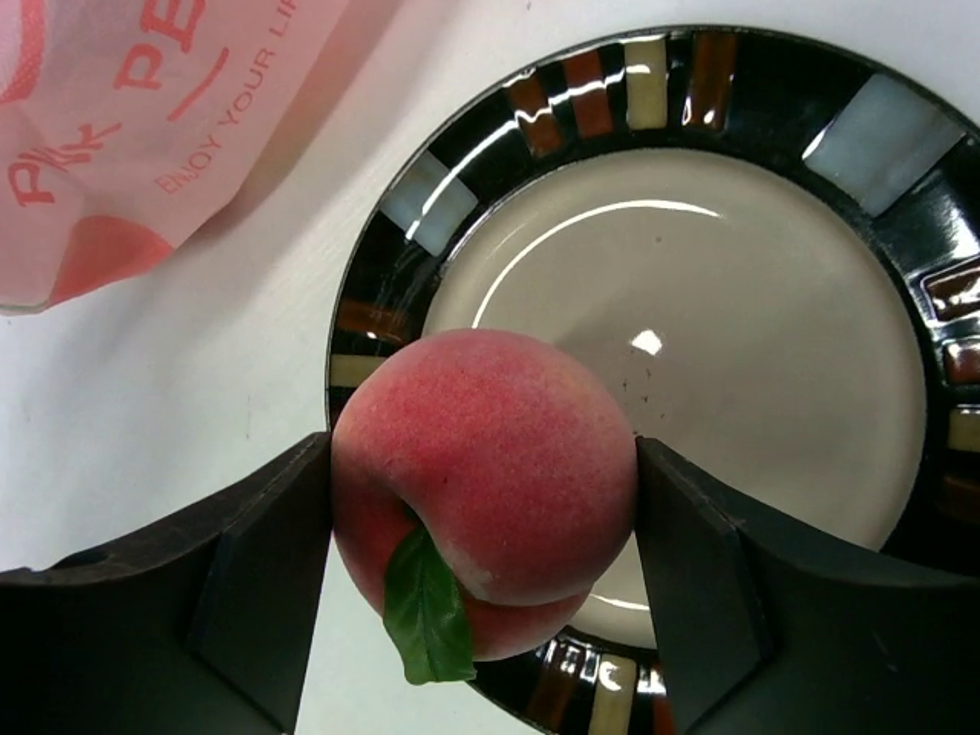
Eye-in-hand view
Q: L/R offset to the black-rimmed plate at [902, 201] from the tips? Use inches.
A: 4.3 inches to the right
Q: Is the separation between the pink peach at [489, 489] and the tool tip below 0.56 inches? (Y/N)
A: N
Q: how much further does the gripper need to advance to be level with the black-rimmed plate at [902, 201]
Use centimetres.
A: 5.2 centimetres
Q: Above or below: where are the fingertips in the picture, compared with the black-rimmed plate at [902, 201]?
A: below
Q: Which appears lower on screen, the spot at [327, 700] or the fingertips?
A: the spot at [327, 700]
